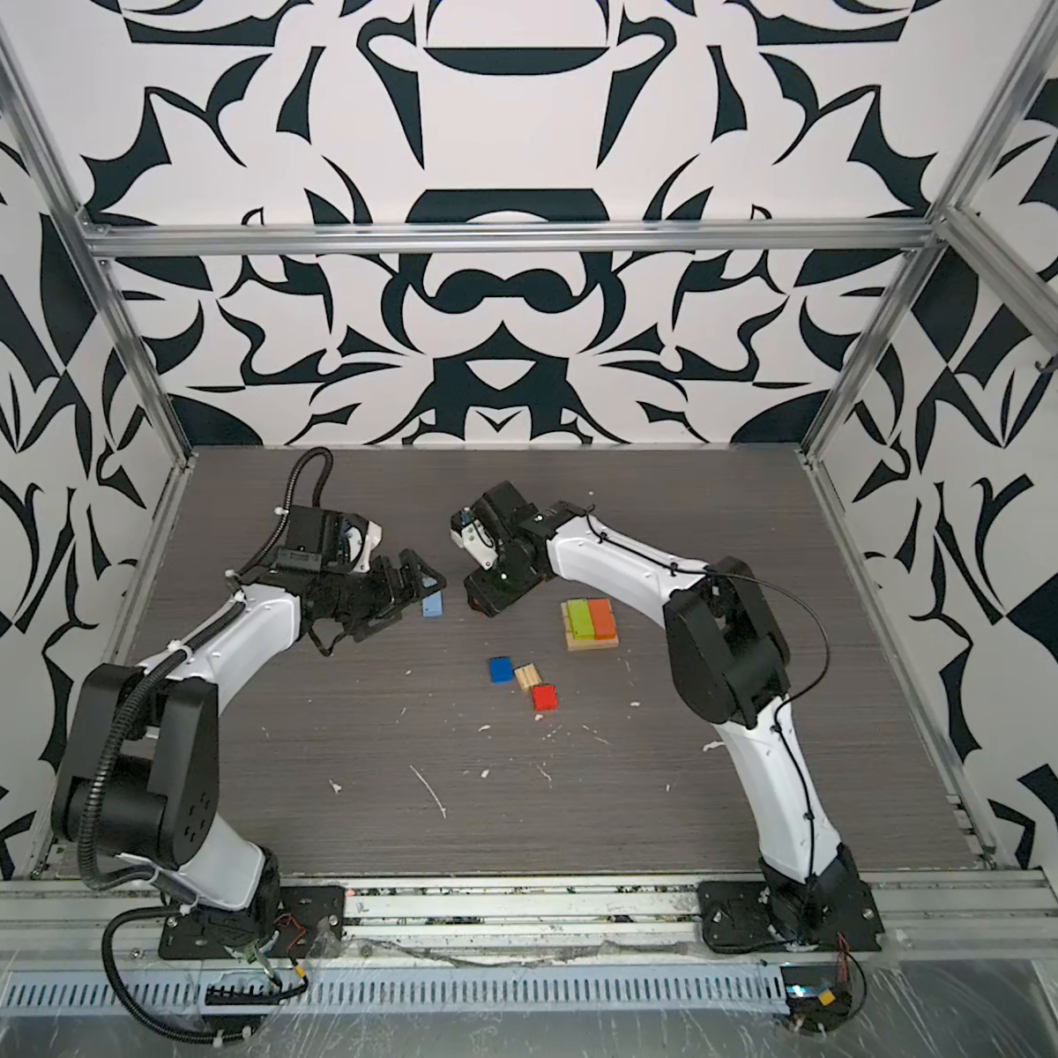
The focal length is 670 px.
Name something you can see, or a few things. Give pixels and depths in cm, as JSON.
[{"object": "lime green wood block", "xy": [578, 609], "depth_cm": 99.2}, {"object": "dark blue wood cube", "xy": [502, 670], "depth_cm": 94.3}, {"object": "small natural wood cube", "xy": [528, 675], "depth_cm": 93.5}]
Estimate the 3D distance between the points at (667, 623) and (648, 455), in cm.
70.6
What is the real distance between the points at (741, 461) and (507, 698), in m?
0.66
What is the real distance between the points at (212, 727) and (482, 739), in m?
0.48
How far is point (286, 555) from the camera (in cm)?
73.4
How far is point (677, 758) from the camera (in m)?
0.87
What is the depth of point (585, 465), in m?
1.26
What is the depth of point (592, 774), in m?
0.87
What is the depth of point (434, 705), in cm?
92.6
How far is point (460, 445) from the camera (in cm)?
128.2
